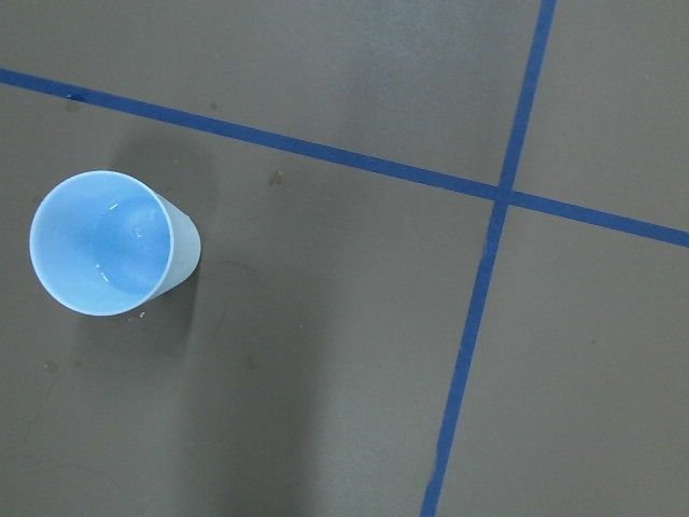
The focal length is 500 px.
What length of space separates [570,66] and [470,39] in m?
0.069

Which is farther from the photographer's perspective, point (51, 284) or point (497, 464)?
point (497, 464)

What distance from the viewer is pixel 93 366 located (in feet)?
1.121

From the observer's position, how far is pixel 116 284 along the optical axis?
1.030 feet

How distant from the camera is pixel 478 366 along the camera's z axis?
330 mm

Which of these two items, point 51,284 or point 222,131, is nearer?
point 51,284

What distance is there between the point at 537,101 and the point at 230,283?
24.1cm

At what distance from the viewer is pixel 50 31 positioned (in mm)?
350

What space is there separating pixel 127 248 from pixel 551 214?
278mm

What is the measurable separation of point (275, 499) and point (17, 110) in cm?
32.4

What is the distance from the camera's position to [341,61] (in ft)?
1.115

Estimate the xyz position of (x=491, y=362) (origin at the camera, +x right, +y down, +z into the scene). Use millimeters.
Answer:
(97, 70, 329)

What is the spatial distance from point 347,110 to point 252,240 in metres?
0.110

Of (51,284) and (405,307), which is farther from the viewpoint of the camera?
(405,307)

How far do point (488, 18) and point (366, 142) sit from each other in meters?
0.117

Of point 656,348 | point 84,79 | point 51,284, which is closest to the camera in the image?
point 51,284

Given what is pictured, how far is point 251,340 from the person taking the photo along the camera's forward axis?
13.27 inches

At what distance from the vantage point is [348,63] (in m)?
0.339

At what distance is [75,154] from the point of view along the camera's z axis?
1.138 feet

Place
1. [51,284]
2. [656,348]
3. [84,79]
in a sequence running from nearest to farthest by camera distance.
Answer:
[51,284] → [656,348] → [84,79]

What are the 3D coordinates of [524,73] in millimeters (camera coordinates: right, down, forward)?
(121, -123, 334)

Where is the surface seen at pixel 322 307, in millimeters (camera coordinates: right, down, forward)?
(-15, 34, 336)

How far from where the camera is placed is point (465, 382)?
330 mm
